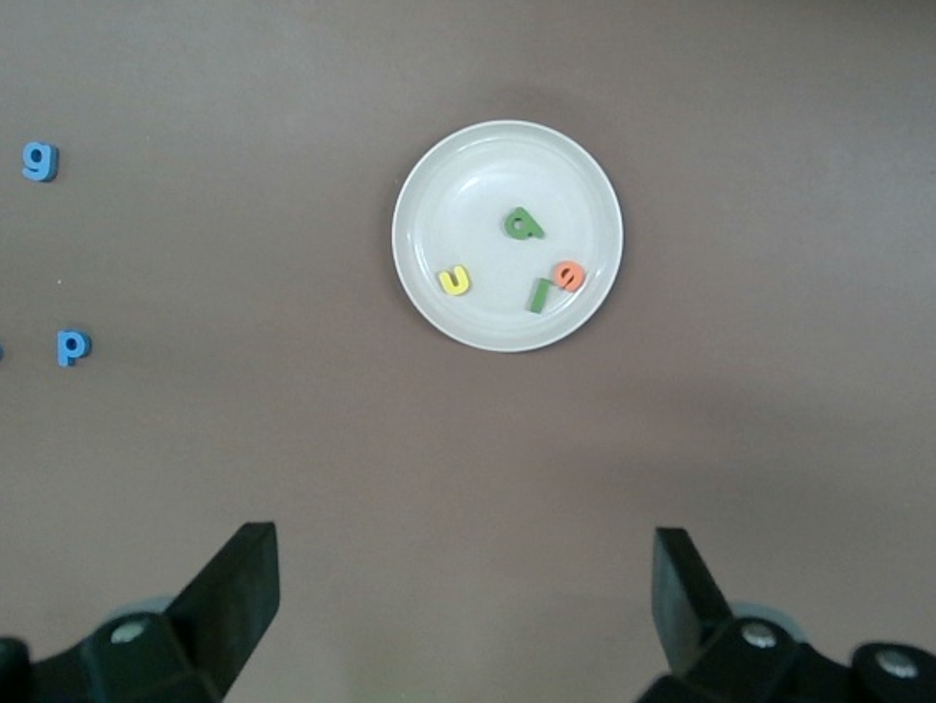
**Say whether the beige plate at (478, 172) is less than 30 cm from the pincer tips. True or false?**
False

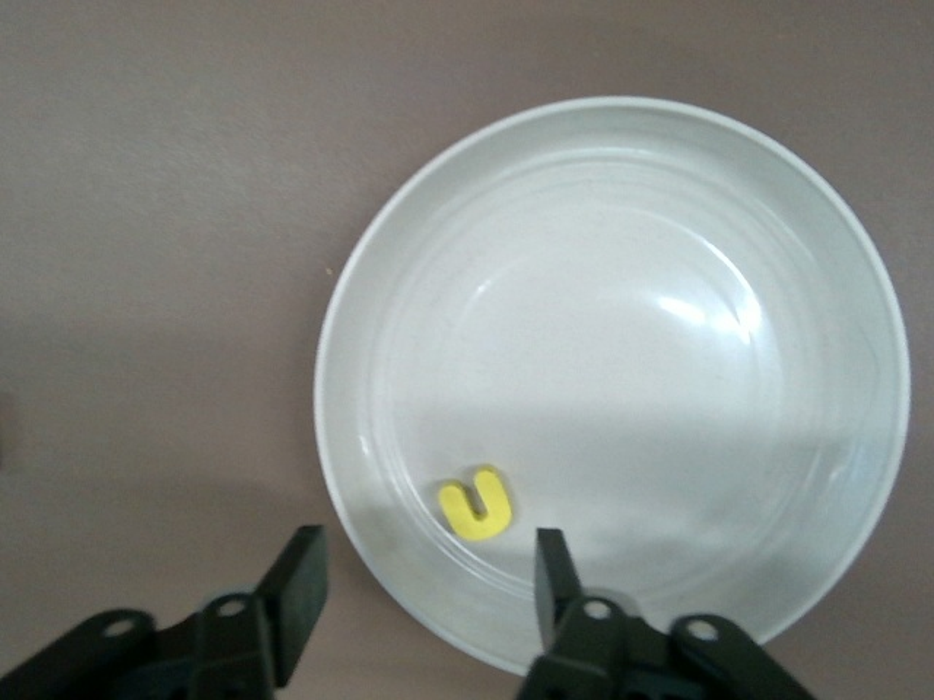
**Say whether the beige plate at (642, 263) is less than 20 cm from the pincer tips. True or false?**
True

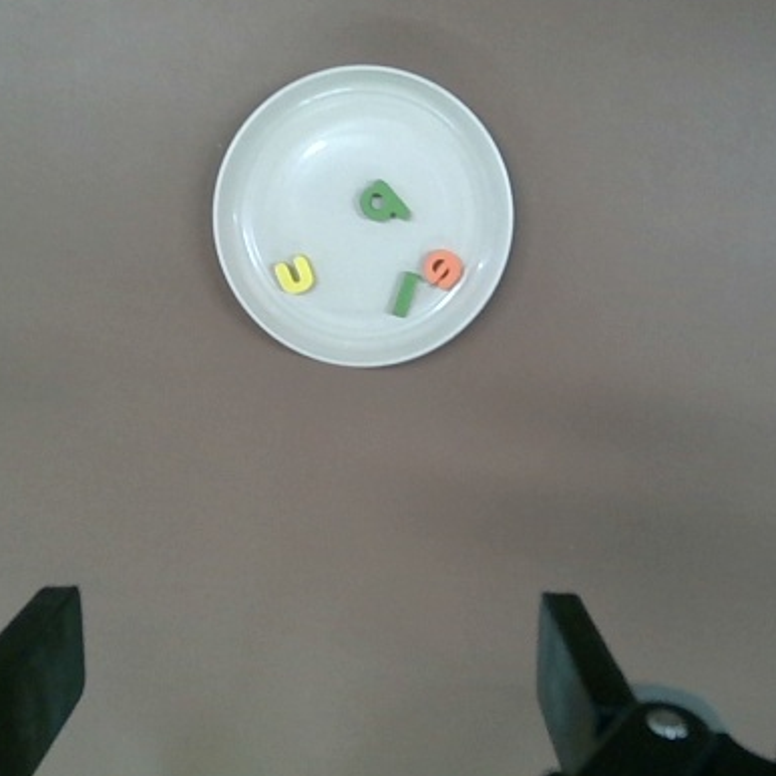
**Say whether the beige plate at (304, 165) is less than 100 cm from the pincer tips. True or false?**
True

